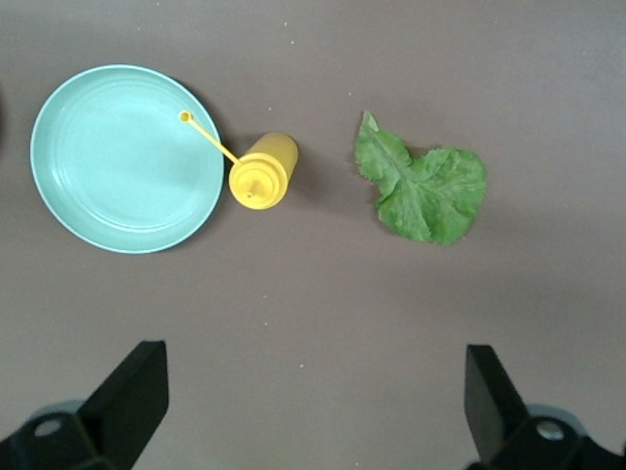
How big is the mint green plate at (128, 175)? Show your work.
Actual size ≈ 19.7 cm
Edge pixels: (57, 89), (196, 228)
Apparent size = √((196 - 57)² + (228 - 89)²) = 197 px
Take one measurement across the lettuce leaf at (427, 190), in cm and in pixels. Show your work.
Actual size ≈ 14.2 cm
Edge pixels: (358, 164), (477, 210)
Apparent size = √((477 - 358)² + (210 - 164)²) = 128 px
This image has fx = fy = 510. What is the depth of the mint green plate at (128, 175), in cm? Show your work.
Distance = focal length · actual size / apparent size = 510 · 19.7 / 197 = 51.0 cm
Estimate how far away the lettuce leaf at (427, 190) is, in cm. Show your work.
Distance = focal length · actual size / apparent size = 510 · 14.2 / 128 = 56.6 cm
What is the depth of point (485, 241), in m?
0.581
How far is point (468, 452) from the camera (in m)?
0.633
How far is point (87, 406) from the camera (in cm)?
11.5
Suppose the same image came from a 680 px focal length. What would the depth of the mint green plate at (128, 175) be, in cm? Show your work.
Distance = focal length · actual size / apparent size = 680 · 19.7 / 197 = 68.0 cm
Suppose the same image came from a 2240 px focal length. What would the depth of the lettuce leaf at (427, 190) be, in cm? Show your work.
Distance = focal length · actual size / apparent size = 2240 · 14.2 / 128 = 248.5 cm
